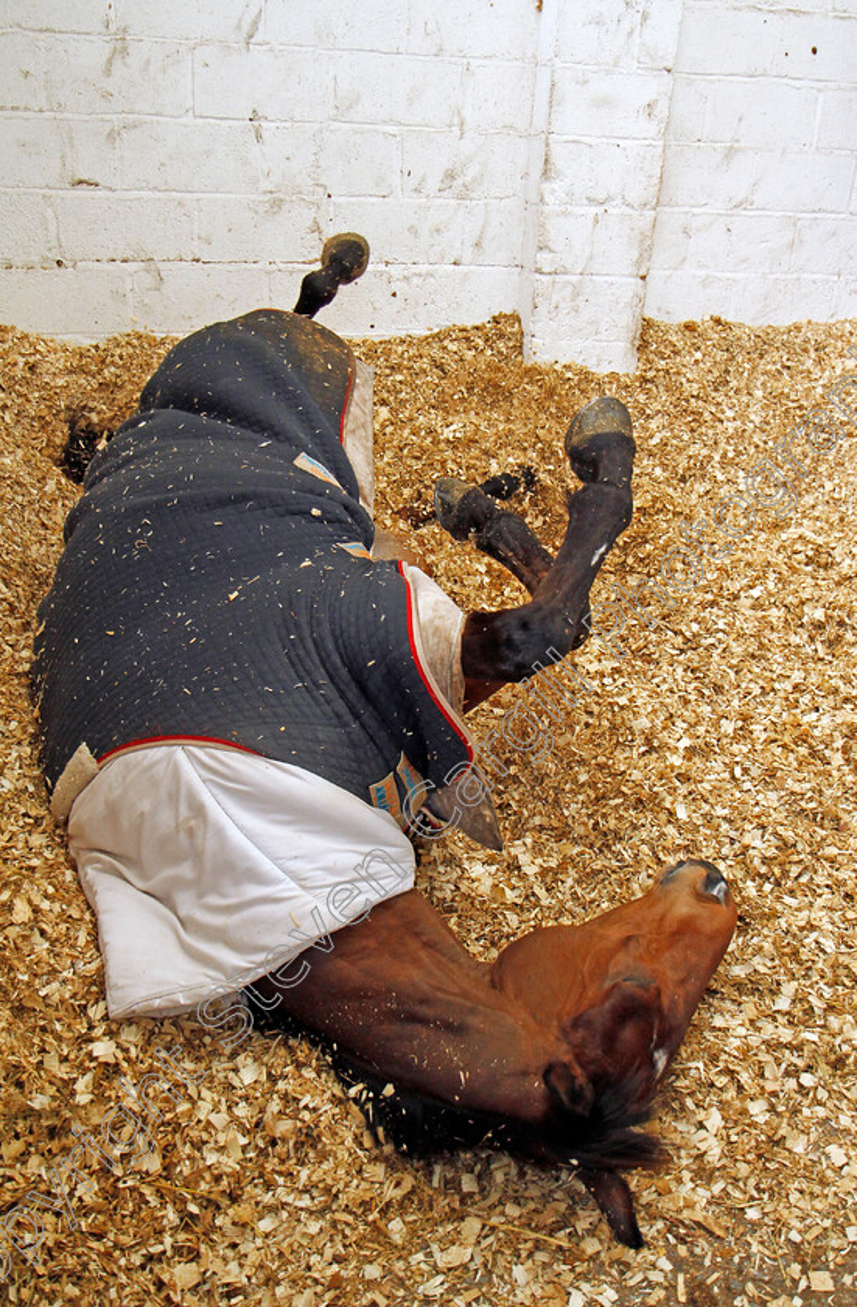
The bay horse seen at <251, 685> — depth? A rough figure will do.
About 2.5 m.
